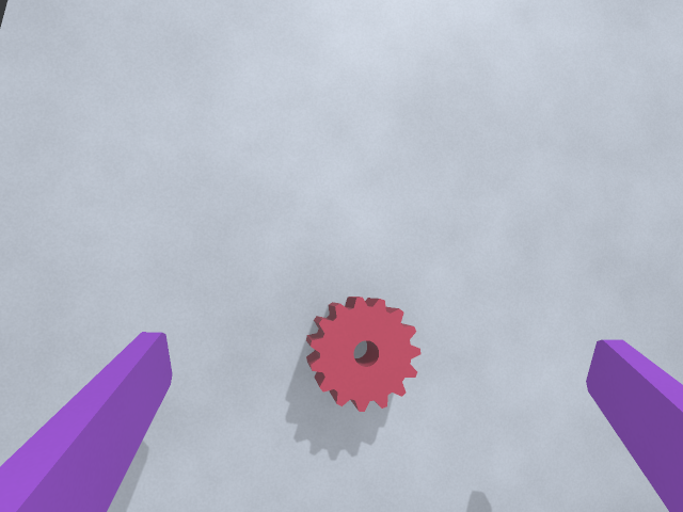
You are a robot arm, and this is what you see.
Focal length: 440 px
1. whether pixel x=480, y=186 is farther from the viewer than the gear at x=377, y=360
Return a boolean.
true
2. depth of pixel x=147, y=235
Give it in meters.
That's 0.141 m.
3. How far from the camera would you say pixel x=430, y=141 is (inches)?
6.3 in or so.
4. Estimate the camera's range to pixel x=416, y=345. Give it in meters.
Pixel x=416, y=345 sits about 0.152 m away.
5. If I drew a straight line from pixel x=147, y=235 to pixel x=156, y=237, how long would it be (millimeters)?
~3 mm
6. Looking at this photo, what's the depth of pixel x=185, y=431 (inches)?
It's about 5.4 in away.
